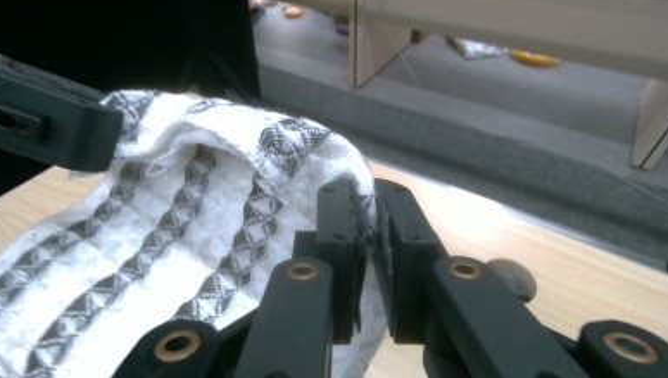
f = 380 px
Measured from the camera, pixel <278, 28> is 2.343 meters away.
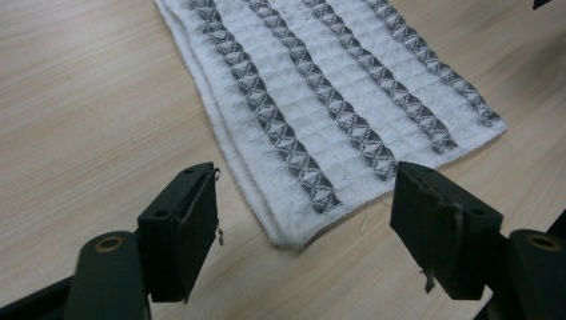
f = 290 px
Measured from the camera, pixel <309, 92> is 0.161 meters away.
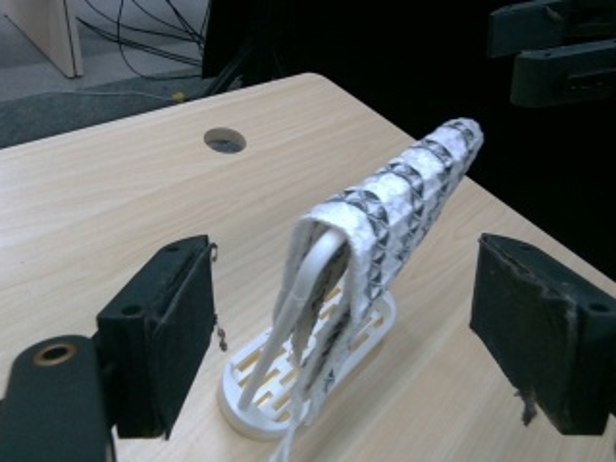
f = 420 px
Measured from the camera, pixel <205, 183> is 0.435 meters away.
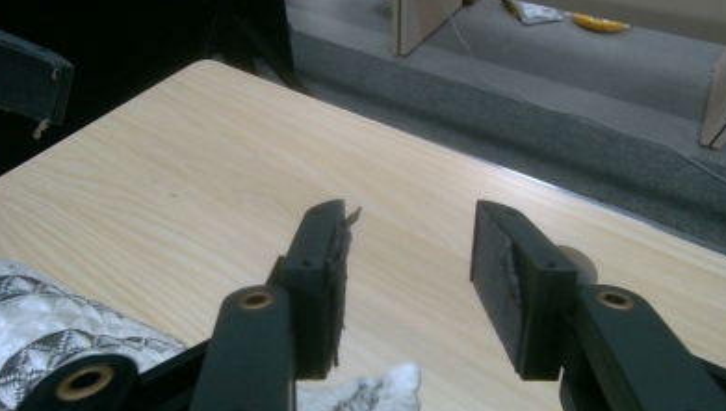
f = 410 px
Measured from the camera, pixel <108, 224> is 0.394 meters away.
